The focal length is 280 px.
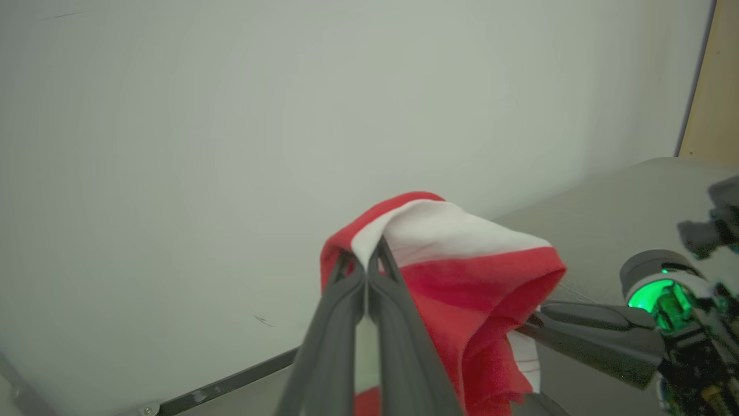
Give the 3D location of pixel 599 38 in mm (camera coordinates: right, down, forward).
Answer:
(778, -618, 891)

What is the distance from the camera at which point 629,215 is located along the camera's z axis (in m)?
0.604

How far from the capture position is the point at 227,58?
0.534 meters

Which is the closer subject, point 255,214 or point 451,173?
point 255,214

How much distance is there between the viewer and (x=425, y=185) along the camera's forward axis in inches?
31.18

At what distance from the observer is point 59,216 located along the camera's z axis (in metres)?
0.502

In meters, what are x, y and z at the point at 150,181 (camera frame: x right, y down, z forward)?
(-0.440, -0.080, 0.549)

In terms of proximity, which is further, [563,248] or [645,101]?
[645,101]

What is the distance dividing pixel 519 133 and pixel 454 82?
12.45 inches

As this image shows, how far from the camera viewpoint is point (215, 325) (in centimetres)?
69.0

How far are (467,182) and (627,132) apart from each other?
883 mm

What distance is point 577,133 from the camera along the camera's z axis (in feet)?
3.305

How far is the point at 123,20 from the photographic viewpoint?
45.1 centimetres

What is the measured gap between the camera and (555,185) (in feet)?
3.467

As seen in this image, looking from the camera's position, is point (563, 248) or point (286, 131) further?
point (286, 131)

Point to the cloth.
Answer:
(462, 277)

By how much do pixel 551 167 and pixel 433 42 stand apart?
2.168ft

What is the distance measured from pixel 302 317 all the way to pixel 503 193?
0.766m
